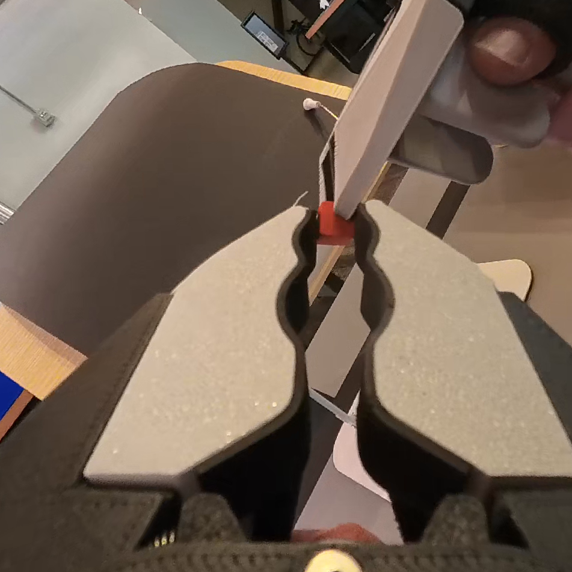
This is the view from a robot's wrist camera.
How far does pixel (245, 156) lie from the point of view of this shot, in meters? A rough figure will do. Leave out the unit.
0.41

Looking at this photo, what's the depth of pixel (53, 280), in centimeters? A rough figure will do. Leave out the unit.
42

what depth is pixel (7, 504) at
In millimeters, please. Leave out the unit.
66

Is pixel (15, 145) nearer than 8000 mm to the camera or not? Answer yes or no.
yes

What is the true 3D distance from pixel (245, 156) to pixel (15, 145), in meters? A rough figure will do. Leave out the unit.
4.55

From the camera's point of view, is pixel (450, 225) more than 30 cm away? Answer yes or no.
yes

